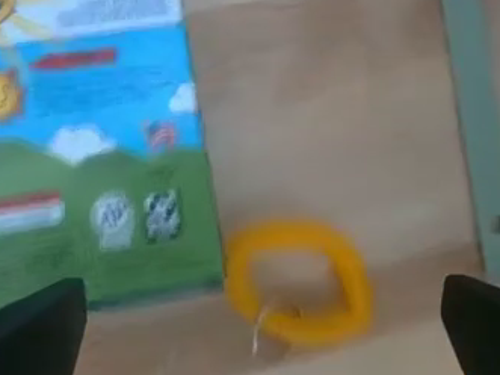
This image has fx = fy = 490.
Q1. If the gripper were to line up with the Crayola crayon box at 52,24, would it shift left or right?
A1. left

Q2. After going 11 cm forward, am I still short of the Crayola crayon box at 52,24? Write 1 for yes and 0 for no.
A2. 0

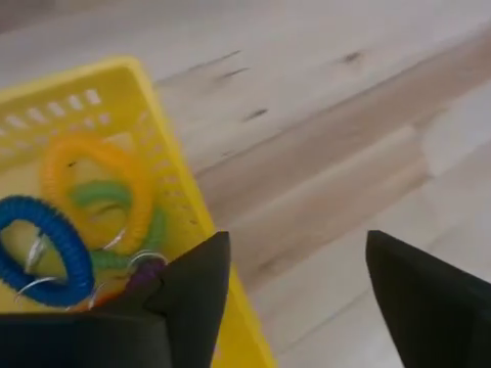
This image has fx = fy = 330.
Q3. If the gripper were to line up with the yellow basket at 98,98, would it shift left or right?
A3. left

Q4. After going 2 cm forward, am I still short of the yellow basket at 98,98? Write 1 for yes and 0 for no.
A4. 1

